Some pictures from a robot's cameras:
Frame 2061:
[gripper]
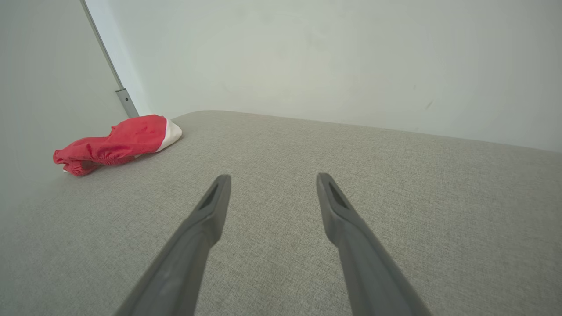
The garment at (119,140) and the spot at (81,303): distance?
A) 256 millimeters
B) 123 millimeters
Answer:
A
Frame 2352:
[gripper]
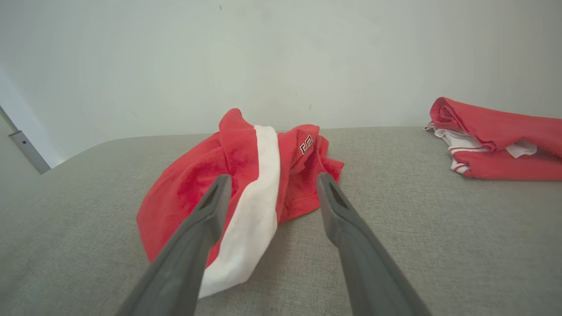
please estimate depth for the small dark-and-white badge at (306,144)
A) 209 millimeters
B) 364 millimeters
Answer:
A
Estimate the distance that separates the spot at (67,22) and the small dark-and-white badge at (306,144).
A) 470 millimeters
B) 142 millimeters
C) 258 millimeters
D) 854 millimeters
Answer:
D
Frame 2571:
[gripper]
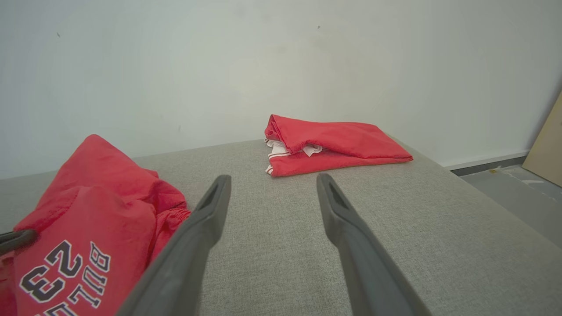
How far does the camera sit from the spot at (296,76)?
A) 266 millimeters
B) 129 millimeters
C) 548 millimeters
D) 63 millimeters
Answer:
C
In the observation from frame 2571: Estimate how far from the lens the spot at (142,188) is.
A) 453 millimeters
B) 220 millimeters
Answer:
B
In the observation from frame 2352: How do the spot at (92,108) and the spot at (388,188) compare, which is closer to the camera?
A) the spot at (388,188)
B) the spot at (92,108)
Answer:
A
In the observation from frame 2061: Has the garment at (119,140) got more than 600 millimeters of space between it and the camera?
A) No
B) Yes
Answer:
A
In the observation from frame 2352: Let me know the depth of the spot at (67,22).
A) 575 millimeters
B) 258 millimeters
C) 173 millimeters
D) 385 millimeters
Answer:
A
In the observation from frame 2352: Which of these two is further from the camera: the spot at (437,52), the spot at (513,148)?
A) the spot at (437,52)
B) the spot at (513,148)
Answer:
A
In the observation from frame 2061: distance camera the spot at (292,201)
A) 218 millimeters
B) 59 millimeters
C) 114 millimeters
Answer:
A
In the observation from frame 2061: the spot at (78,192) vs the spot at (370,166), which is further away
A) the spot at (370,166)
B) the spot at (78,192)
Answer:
B
